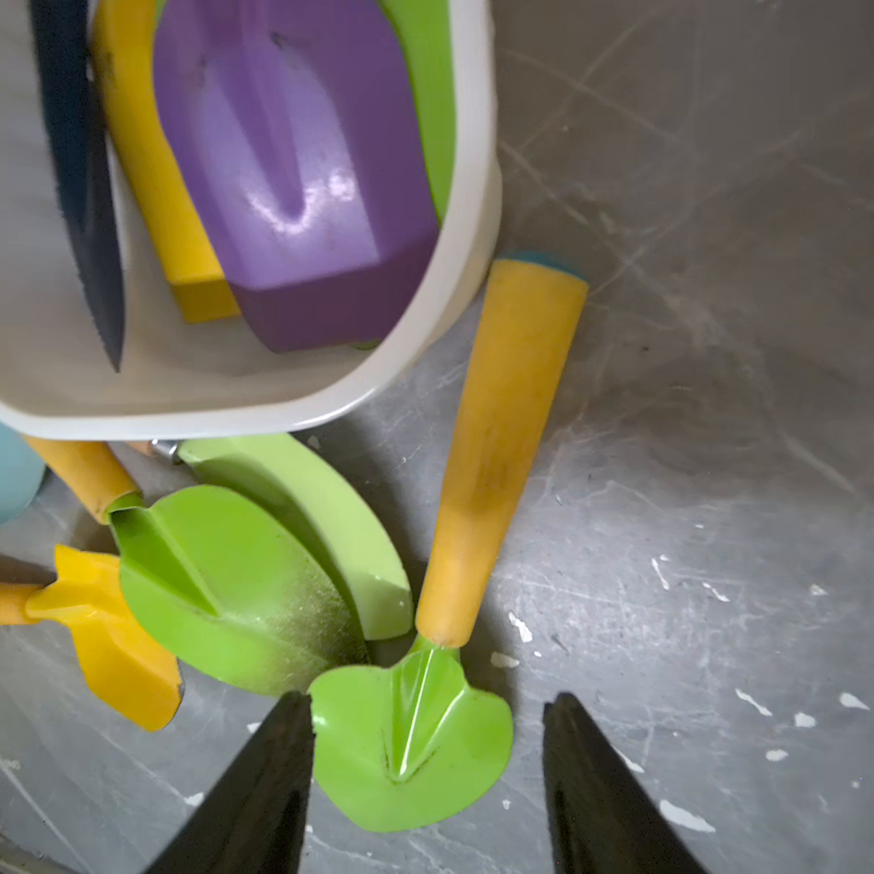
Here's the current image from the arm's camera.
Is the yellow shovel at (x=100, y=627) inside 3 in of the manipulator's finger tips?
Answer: Nope
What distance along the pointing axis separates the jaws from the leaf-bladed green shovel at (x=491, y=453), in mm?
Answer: ~51 mm
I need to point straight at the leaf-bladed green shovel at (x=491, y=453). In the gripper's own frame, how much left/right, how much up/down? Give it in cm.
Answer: Right: 1.8 cm, up: 2.7 cm
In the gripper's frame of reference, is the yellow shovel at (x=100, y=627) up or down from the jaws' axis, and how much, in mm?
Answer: Down: 88 mm
